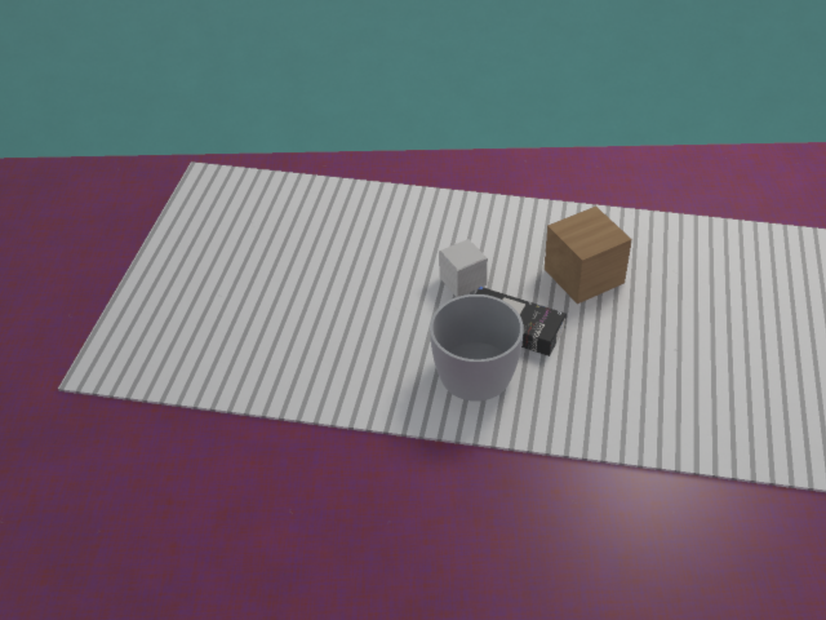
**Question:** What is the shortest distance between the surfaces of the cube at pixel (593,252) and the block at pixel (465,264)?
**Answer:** about 5.7cm

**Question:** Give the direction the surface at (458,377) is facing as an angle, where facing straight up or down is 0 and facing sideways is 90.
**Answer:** about 84°

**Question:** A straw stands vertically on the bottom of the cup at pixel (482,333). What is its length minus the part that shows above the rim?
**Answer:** about 4.8cm

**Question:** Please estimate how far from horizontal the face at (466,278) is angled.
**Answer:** about 90°

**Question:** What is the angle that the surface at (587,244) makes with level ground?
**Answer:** about 0°

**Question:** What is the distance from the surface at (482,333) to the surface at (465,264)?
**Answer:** about 6.9cm

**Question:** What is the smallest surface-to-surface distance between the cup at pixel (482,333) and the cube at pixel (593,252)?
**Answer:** about 8.4cm

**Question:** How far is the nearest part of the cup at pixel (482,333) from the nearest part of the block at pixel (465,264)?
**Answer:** about 5.3cm

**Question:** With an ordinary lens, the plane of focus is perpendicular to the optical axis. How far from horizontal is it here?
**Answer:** about 45°

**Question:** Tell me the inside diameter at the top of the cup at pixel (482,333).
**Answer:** about 6.8cm

